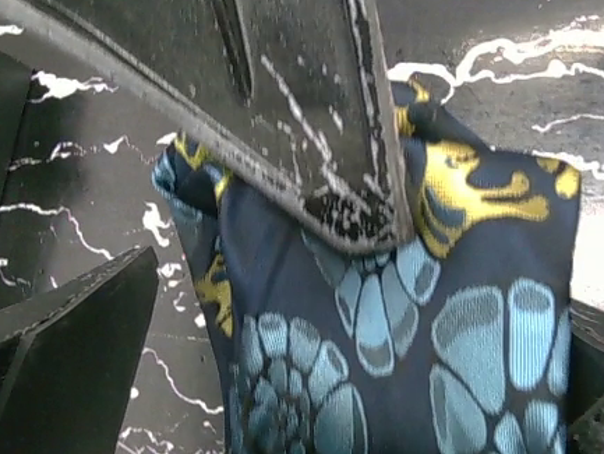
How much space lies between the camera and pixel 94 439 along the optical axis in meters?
0.114

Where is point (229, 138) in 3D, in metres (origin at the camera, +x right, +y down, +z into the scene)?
(-0.012, -0.015, 0.091)

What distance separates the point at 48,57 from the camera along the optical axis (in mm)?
304

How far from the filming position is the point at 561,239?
90 mm

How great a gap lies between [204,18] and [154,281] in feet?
0.291

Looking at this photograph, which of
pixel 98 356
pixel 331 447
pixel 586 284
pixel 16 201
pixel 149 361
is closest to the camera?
pixel 331 447

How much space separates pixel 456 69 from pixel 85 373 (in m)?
0.196

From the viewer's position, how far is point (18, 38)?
0.311 meters

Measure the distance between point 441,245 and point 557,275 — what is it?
0.063 feet

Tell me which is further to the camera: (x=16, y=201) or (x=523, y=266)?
(x=16, y=201)

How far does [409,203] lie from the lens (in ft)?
0.311

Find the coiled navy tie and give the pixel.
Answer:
[428,387]

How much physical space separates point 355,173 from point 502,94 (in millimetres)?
166

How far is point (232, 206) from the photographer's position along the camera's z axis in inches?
3.86

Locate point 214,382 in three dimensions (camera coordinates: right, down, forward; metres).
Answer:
(-0.040, 0.070, 0.254)

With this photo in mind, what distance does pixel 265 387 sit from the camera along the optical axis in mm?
86

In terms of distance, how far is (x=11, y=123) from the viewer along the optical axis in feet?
0.981

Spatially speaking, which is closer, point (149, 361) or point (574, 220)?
point (574, 220)
